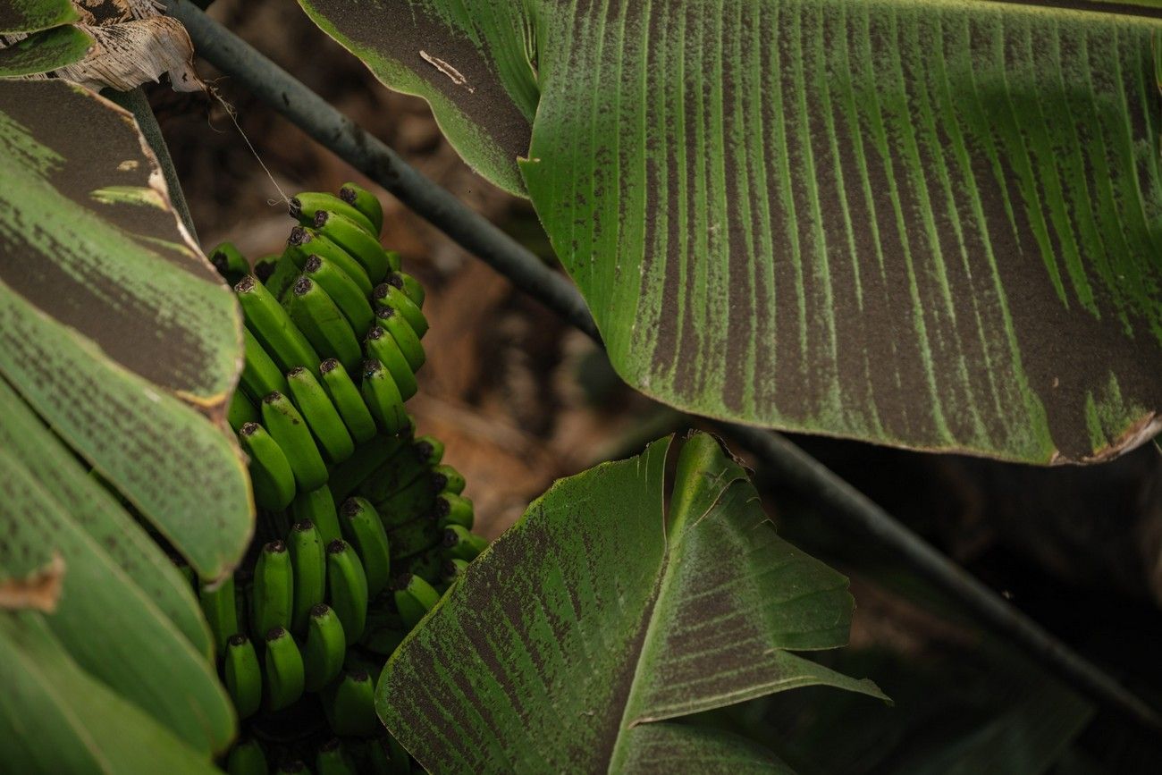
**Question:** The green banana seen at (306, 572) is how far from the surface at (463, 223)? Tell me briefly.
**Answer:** It's about 40.6 cm.

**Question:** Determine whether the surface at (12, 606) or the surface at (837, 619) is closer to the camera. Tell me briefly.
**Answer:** That would be the surface at (12, 606).

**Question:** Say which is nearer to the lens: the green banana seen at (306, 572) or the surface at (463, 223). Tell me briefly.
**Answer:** That's the green banana seen at (306, 572).

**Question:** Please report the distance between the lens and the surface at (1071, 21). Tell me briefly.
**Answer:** Maybe 83.4 cm.

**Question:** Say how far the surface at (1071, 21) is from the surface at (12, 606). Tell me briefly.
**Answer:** It comes to 87.9 cm.

